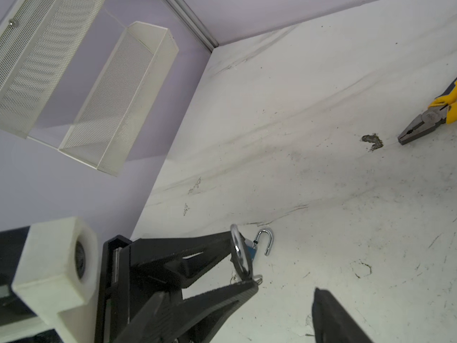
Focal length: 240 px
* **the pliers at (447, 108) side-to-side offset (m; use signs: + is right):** +0.263
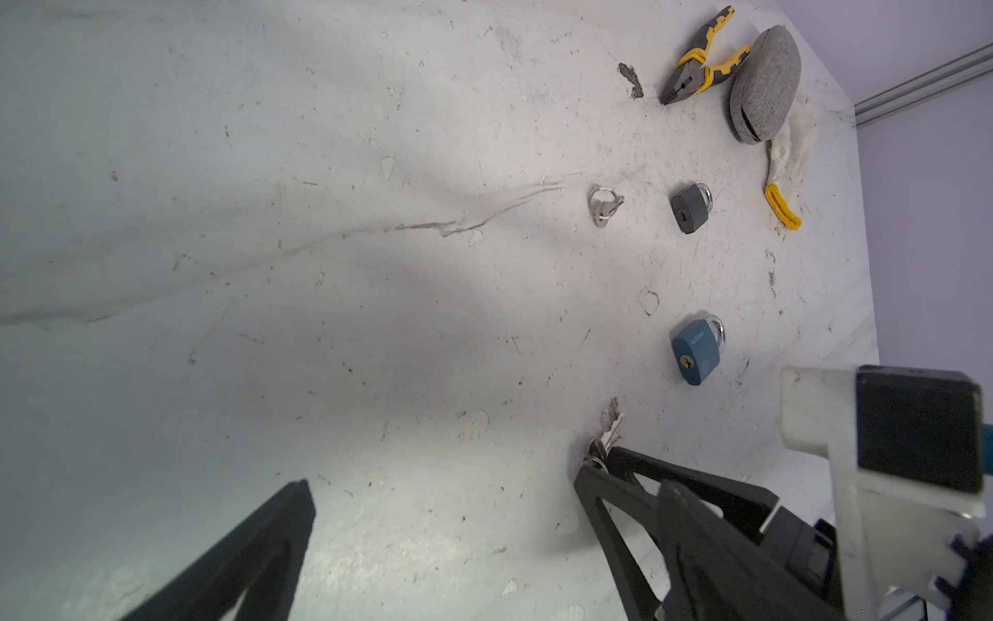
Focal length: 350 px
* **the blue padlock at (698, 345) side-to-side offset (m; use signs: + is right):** +0.163
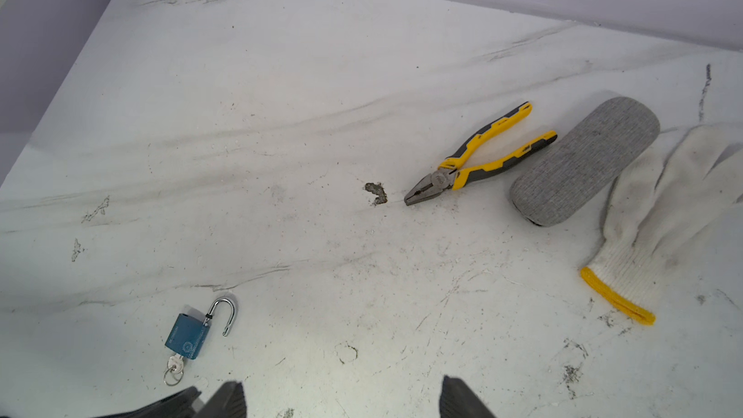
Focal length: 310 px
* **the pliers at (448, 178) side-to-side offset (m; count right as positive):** +0.125
